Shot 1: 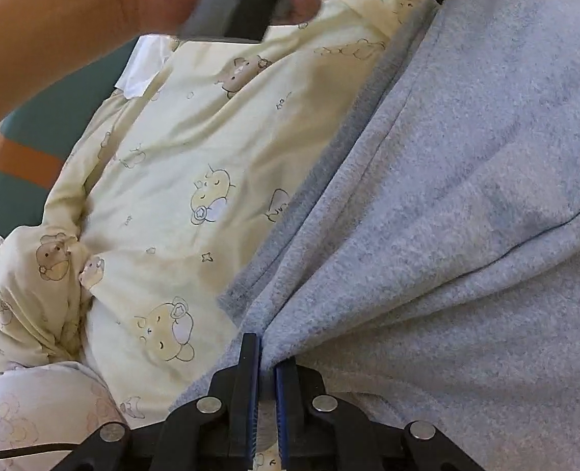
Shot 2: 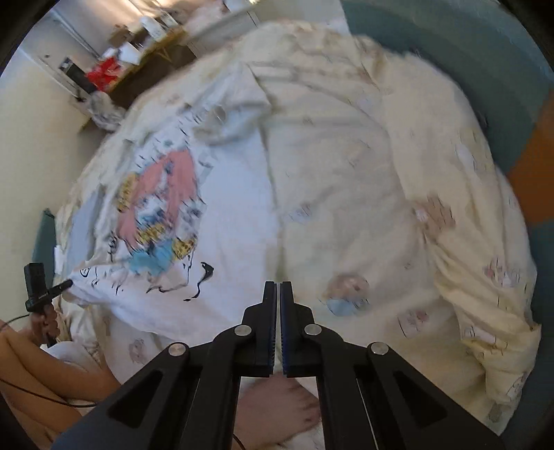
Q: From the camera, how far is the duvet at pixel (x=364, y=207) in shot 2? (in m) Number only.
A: 0.208
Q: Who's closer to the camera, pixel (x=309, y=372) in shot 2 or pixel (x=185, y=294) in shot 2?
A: pixel (x=309, y=372) in shot 2
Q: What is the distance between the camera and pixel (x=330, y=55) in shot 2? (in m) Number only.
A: 0.287
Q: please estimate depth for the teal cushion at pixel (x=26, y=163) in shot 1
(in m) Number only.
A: 0.375
